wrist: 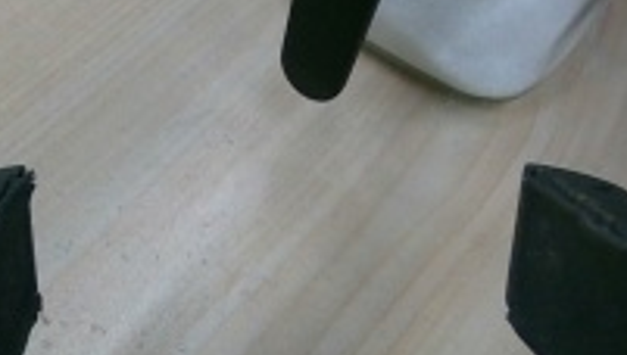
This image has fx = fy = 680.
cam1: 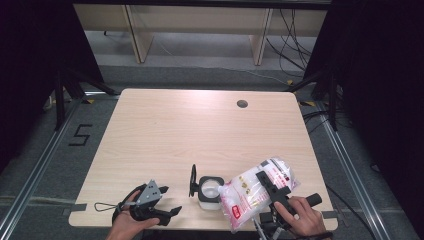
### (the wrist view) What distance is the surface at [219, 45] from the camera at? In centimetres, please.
~17.4 centimeters

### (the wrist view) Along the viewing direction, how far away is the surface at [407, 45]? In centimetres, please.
~16.8 centimeters

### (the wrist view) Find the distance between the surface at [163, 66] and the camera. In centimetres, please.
~16.8 centimeters

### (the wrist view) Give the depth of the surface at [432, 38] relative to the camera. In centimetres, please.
~16.4 centimeters

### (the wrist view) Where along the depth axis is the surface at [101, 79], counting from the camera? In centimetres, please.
~16.3 centimeters

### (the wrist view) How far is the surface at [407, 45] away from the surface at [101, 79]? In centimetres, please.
~7.6 centimeters

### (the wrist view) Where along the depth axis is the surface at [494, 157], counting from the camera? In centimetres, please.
~16.8 centimeters

